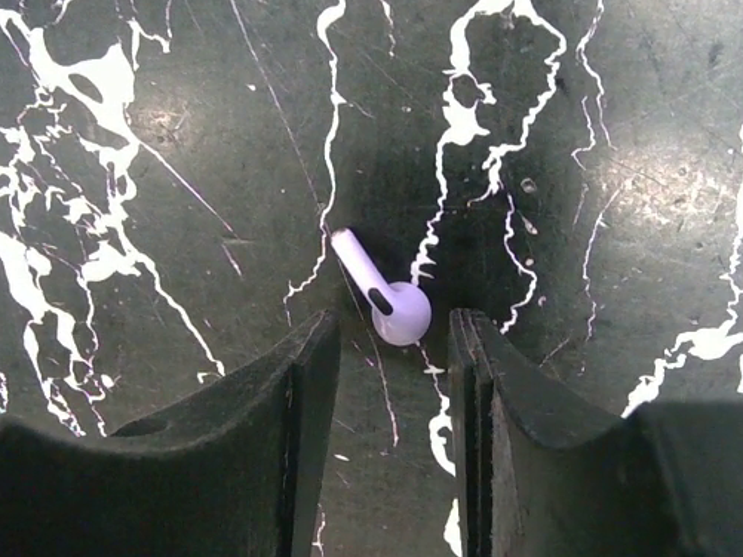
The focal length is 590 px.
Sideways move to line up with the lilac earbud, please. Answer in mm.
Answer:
Right 2 mm
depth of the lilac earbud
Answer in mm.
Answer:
Around 141 mm
